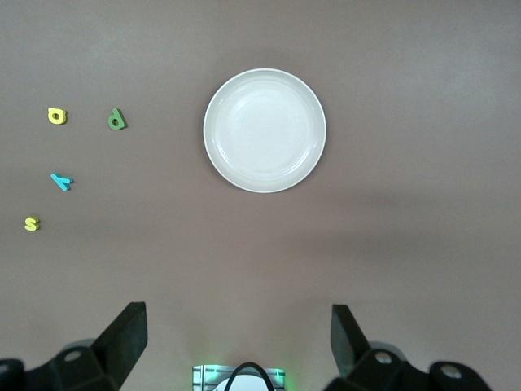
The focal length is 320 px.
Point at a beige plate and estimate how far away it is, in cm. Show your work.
Pixel: (265, 129)
Edge pixels: (264, 68), (264, 193)
Size in the image = 193 - 68 = 125 px
Real size: about 20.0 cm
Depth = focal length * real size / size in the image = 320 * 20.0 / 125 = 51.2 cm
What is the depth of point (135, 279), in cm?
60.6
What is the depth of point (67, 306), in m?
0.620
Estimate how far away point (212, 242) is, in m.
0.587
